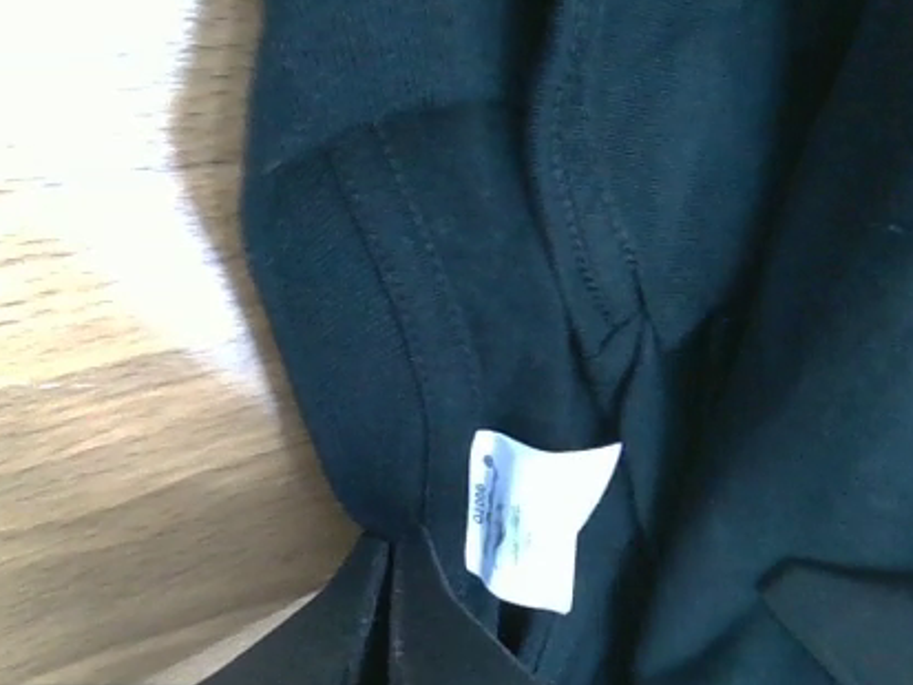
Q: Sweeping your eyes across the image from right to left, which do you reach first, the collar near 345,370 or the white neck label near 538,518?
A: the white neck label
Q: To touch the collar near 345,370 and then the white neck label near 538,518, should the gripper travel to the left or right?
A: right
